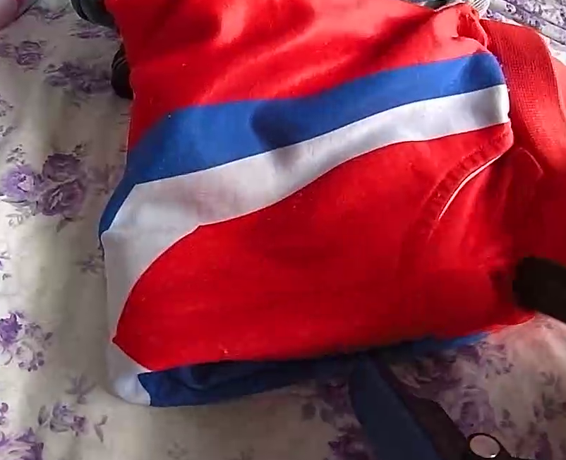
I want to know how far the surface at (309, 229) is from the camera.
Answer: 131 millimeters.
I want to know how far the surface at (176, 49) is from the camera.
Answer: 144 millimeters.
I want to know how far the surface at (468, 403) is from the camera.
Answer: 122 millimeters.
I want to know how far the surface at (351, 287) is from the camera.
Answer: 124 millimeters.
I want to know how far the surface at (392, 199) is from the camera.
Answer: 143 millimeters.
